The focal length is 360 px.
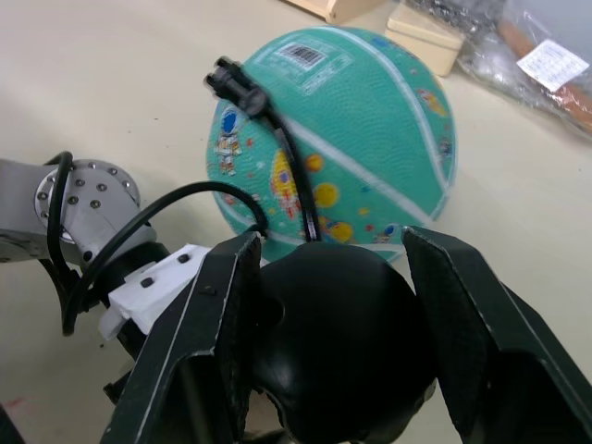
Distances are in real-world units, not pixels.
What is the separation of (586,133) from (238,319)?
0.528m

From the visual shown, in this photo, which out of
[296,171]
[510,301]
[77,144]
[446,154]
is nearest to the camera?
[510,301]

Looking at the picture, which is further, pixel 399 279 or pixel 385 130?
pixel 385 130

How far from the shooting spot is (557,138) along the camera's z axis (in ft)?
1.439

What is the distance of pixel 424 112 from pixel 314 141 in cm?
6.6

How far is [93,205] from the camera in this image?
219mm

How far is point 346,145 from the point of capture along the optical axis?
0.188 metres

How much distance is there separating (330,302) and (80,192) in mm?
201

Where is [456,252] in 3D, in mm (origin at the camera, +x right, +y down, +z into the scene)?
(32, 6, 72)

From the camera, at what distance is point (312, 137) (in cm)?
18.6

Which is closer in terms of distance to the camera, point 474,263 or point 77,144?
point 474,263

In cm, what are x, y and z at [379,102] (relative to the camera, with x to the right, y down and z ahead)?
(4.5, -6.3, 19.2)

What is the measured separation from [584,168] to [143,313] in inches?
18.76

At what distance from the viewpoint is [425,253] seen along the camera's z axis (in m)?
0.081

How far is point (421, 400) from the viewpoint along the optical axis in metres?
0.076

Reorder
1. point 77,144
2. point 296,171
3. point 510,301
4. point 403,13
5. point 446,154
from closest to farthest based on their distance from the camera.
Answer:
point 510,301, point 296,171, point 446,154, point 77,144, point 403,13

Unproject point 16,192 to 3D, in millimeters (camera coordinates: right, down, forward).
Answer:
(-162, -16, 210)

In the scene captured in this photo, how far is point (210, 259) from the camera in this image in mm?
75

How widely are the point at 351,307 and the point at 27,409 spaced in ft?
0.800

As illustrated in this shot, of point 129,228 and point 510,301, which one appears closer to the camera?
point 510,301

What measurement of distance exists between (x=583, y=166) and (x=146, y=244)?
467 mm

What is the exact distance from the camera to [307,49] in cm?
20.7

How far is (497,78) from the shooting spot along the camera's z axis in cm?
48.1
